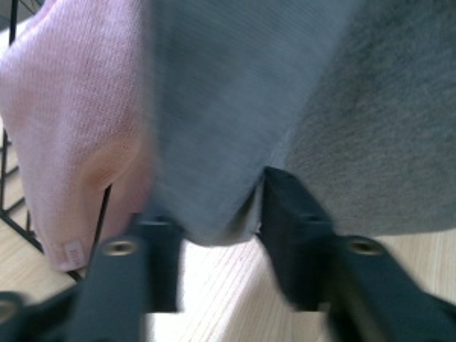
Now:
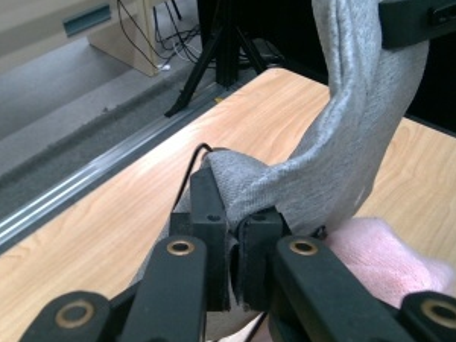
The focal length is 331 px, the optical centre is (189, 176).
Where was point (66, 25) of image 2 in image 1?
out of view
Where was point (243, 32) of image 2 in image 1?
out of view
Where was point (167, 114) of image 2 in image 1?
hidden
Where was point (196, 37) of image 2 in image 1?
out of view
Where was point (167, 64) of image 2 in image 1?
hidden
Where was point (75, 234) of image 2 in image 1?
out of view
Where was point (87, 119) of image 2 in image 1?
out of view
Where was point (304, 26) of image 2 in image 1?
out of view
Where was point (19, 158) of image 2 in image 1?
out of view
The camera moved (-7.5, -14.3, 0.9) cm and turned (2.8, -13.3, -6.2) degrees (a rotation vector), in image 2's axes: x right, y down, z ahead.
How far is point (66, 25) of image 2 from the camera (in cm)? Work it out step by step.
Same point in image 1: out of view, so can't triangulate
Depth: about 123.7 cm
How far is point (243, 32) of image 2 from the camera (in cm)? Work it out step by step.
Same point in image 1: out of view, so can't triangulate
Depth: about 139.1 cm
